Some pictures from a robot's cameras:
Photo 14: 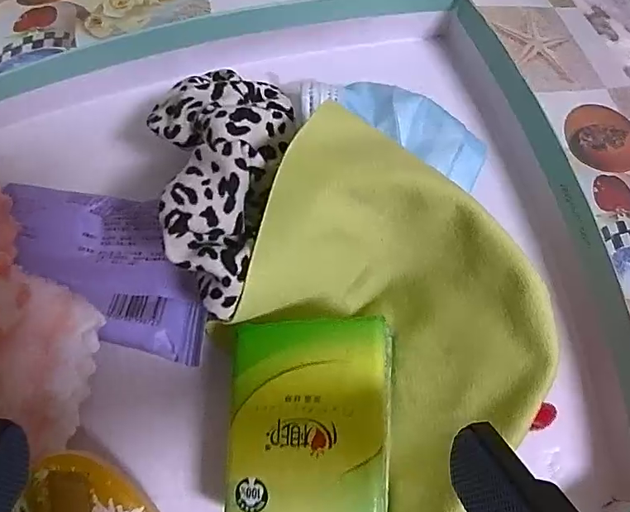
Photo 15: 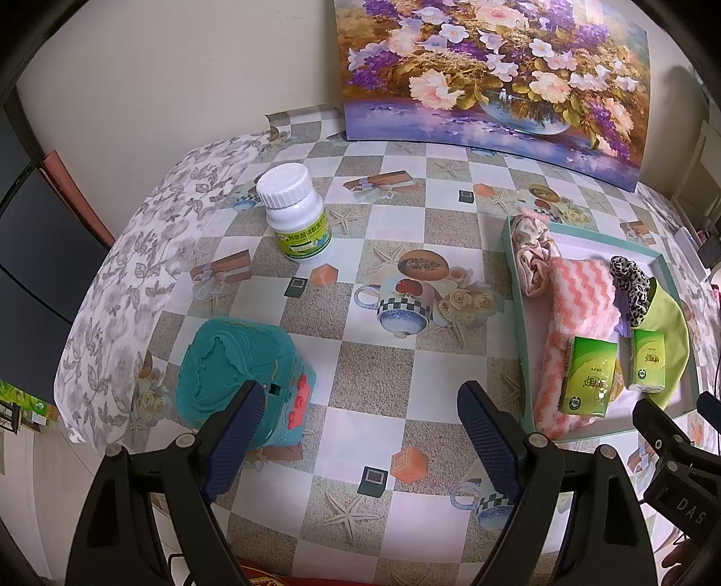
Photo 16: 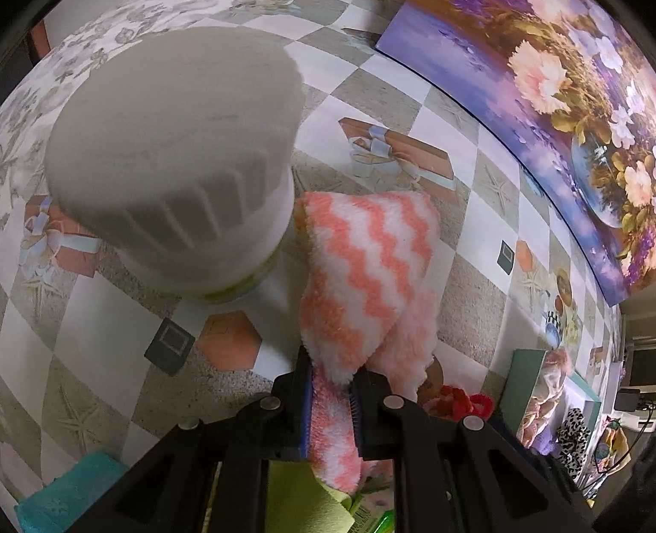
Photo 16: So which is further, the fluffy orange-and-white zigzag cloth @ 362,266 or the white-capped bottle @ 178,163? fluffy orange-and-white zigzag cloth
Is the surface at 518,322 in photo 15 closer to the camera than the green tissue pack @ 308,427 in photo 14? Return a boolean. false
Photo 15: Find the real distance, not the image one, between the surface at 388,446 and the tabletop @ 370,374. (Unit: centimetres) 6.4
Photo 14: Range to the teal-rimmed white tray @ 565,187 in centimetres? 18.4
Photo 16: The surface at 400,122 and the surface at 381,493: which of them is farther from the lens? surface at 400,122
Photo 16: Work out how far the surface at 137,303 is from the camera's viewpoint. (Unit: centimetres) 10.7
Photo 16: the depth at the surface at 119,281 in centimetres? 10.6
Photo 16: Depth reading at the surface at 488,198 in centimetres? 19.1
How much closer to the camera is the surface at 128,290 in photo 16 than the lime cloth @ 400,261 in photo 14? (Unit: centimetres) 4.3
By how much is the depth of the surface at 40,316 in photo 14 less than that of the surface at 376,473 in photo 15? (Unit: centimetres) 6.1
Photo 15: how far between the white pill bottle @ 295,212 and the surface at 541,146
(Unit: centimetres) 43.0
